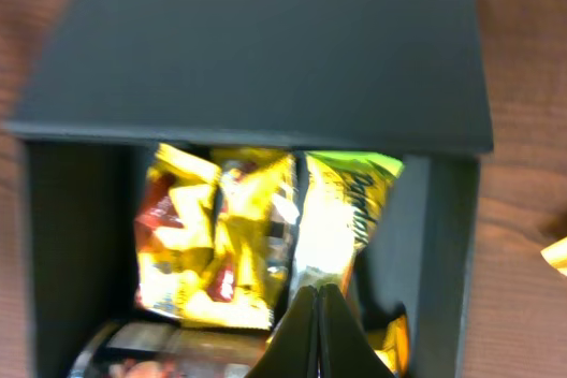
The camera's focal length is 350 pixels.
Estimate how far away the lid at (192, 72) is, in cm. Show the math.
True span ~ 19.5 cm
Endpoints: (35, 72), (481, 72)
Apparent span = 481 - 35 = 446 px
Depth = focal length * true span / apparent span = 350 * 19.5 / 446 = 15.3 cm
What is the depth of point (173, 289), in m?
0.201
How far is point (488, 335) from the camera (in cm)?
22.2
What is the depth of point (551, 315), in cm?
21.8
